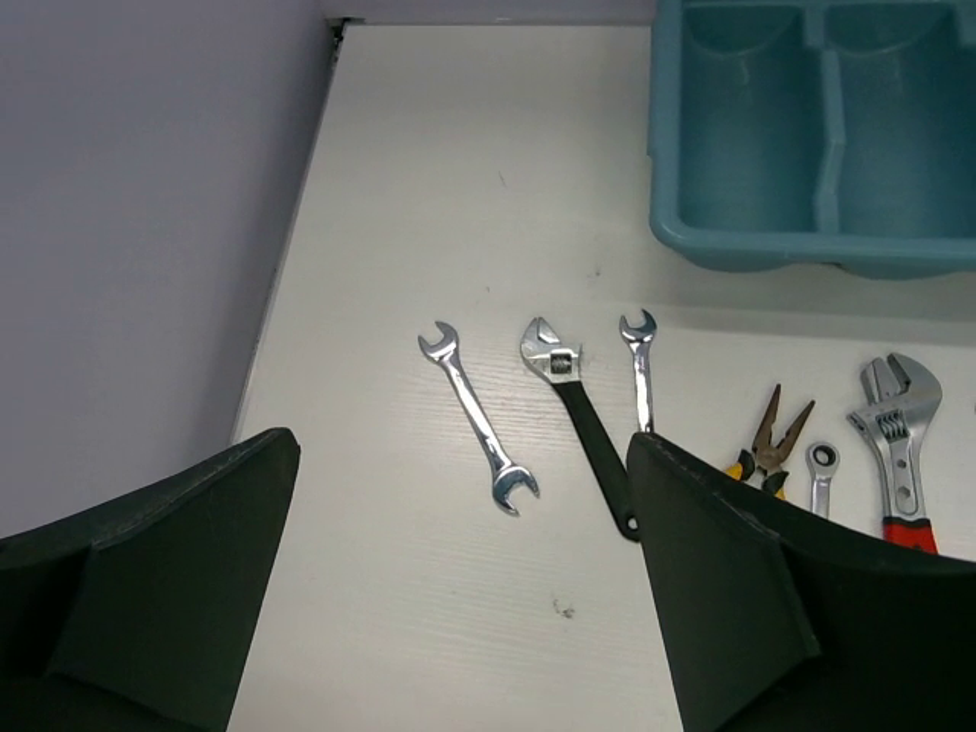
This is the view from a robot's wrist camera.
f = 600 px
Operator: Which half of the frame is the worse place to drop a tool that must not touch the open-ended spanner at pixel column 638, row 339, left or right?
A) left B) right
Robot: B
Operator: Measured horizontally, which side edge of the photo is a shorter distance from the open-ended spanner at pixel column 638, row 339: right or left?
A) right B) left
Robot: A
